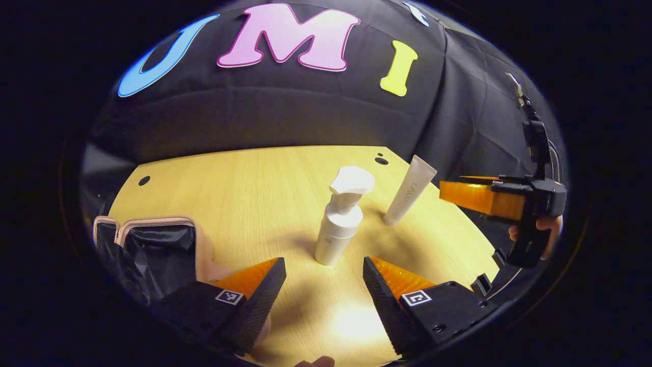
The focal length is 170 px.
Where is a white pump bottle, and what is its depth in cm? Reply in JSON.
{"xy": [354, 182], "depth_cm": 14.2}
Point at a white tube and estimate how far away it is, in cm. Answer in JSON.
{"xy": [422, 172], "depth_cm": 25.1}
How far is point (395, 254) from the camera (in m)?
0.292
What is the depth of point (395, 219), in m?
0.339
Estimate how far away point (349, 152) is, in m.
0.603
